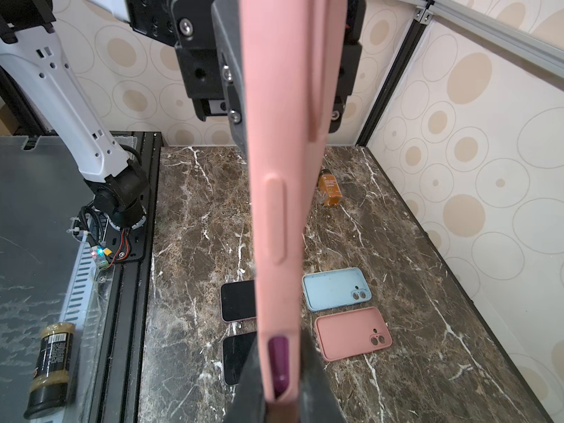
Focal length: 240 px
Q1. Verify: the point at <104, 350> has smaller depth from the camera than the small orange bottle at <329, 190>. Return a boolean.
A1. True

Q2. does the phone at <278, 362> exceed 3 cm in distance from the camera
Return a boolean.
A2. True

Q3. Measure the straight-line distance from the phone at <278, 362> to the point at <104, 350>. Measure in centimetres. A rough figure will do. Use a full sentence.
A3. The phone at <278, 362> and the point at <104, 350> sit about 46 cm from each other.

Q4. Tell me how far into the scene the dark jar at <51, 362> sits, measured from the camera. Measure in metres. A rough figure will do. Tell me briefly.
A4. The depth of the dark jar at <51, 362> is 0.34 m.

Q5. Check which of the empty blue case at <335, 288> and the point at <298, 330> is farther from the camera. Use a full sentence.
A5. As for the empty blue case at <335, 288> and the point at <298, 330>, the farther away is the empty blue case at <335, 288>.

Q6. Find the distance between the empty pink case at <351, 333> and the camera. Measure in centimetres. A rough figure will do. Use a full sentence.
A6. The depth of the empty pink case at <351, 333> is 47 cm.

